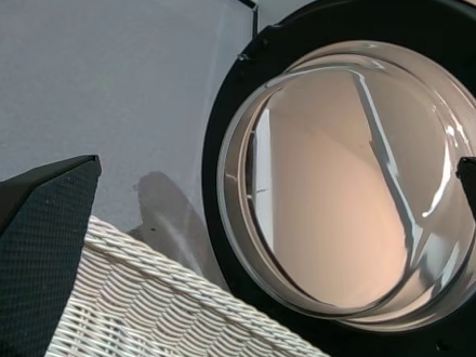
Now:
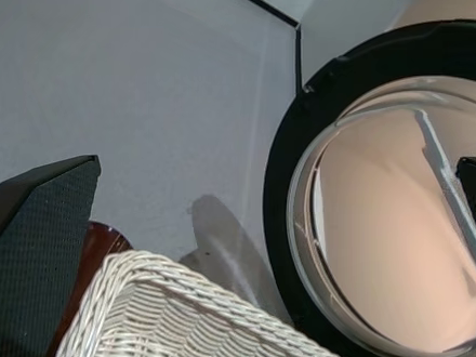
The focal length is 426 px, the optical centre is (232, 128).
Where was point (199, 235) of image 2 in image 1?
[145, 211]
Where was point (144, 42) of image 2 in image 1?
[93, 18]
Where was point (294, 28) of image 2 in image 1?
[252, 9]
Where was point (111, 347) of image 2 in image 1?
hidden
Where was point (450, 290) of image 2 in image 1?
[371, 248]
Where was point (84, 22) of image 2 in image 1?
out of view
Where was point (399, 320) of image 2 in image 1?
[324, 279]
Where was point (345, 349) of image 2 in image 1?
[274, 311]
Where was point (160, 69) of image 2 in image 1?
[110, 46]
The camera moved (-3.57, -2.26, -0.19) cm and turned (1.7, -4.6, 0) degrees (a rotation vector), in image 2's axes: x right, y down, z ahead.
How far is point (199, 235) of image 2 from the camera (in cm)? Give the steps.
Same point in image 1: (145, 211)
Lens distortion: small
With the camera's turn undone = (145, 211) rotated by (-1.7, 4.6, 0) degrees = (180, 223)
Parallax in x = 180 - 199 = -19 px
Pixels from centre = 180 - 232 = -52 px
Depth = (focal length * move right - pixels from centre * move ahead) / parallax = (426 * (-3.57) - (-52) * (-0.19)) / (-19) = (-1520.82 - 9.88) / (-19) = -1530.7 / (-19) = 80.6 cm
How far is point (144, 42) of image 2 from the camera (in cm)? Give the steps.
Same point in image 1: (93, 18)
Lens distortion: small
With the camera's turn undone = (93, 18) rotated by (-1.7, 4.6, 0) degrees = (131, 34)
Parallax in x = 131 - 144 = -13 px
Pixels from centre = 131 - 232 = -101 px
Depth = (focal length * move right - pixels from centre * move ahead) / parallax = (426 * (-3.57) - (-101) * (-0.19)) / (-13) = (-1520.82 - 19.19) / (-13) = -1540.01 / (-13) = 118.5 cm
